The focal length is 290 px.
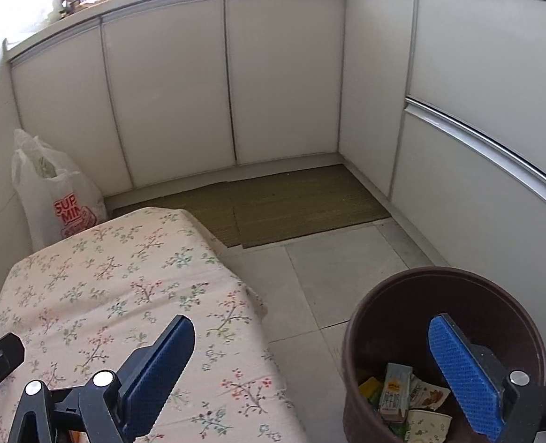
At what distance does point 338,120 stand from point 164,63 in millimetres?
666

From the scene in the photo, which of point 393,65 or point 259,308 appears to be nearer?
point 259,308

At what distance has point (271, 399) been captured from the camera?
25.7 cm

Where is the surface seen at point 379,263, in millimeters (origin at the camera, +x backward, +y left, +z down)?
(-742, -288, 114)

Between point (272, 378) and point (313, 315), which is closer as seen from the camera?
point (272, 378)

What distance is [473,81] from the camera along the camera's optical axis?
402mm

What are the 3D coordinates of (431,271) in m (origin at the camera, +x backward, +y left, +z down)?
(-0.336, -0.207, 0.065)

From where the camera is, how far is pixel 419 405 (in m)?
0.397

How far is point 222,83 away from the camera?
2.859 feet

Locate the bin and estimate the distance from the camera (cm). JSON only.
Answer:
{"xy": [395, 323], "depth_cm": 37.7}

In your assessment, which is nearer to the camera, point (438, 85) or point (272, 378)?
point (272, 378)

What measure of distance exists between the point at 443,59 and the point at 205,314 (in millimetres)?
647

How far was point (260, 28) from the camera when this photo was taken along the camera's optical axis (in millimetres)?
785

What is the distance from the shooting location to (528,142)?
31.9 centimetres

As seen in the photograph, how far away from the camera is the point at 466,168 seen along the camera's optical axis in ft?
1.592

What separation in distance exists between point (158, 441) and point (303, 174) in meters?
1.049

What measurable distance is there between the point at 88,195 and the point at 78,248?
47.9 centimetres

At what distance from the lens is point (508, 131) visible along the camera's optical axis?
0.358m
